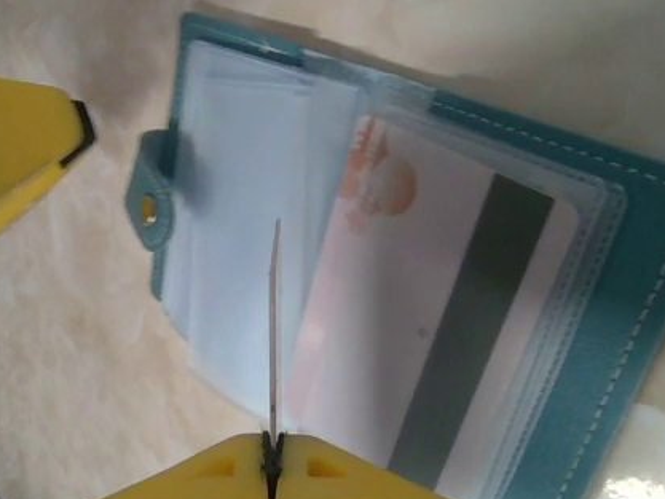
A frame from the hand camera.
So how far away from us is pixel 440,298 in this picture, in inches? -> Roughly 5.3 inches
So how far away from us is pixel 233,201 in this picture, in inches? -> Roughly 7.4 inches
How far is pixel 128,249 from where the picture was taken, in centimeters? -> Roughly 25.4 centimeters
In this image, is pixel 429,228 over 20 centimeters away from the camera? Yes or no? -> No
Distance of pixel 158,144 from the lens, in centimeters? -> Roughly 20.6 centimeters
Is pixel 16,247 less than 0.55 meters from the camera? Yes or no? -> Yes
